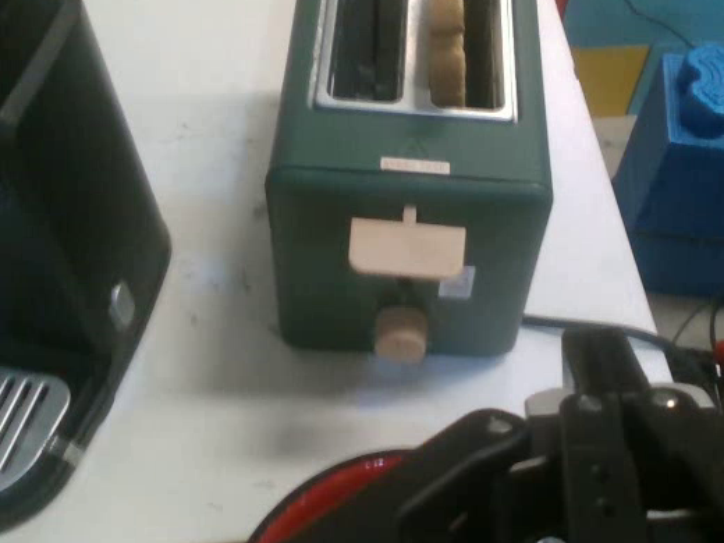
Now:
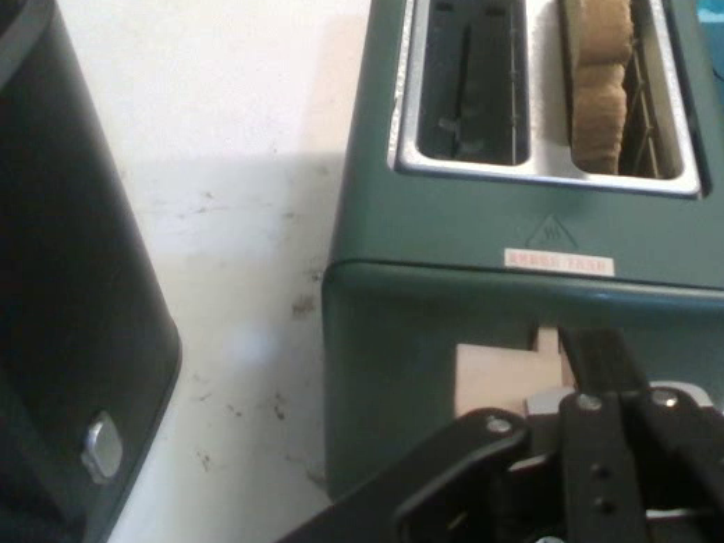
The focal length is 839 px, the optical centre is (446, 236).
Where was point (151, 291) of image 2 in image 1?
[148, 196]
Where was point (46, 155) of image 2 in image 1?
[80, 100]
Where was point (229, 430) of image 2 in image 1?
[209, 297]
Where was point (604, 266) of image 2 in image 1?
[444, 168]
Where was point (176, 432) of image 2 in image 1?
[170, 299]
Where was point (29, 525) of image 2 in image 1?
[73, 357]
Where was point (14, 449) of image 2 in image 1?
[66, 297]
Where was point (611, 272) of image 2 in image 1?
[448, 171]
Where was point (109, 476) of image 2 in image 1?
[126, 326]
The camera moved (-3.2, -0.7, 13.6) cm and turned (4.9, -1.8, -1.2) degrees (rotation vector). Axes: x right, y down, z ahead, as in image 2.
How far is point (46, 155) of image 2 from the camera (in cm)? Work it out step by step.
In image 1: (80, 100)
Lens distortion: small
Corrected for the turn = (80, 100) rotated by (-4.9, 1.8, 1.2) degrees = (117, 167)
Disparity in x = 117 - 46 = 71 px
Pixels from centre = 117 - 446 = -329 px
Depth = (focal length * move right - pixels from centre * move ahead) / disparity = (839 * (-3.2) - (-329) * 13.6) / 71 = (-2684.8 - (-4474.4)) / 71 = 1789.6 / 71 = 25.2 cm
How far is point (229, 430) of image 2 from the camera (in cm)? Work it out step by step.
In image 1: (209, 297)
Lens distortion: small
Corrected for the turn = (209, 297) rotated by (-4.9, 1.8, 1.2) degrees = (233, 364)
Disparity in y = 364 - 430 = -66 px
Pixels from centre = 364 - 236 = 128 px
Depth = (focal length * move down - pixels from centre * move ahead) / disparity = (839 * (-0.7) - 128 * 13.6) / (-66) = (-587.3 - 1740.8) / (-66) = -2328.1 / (-66) = 35.3 cm
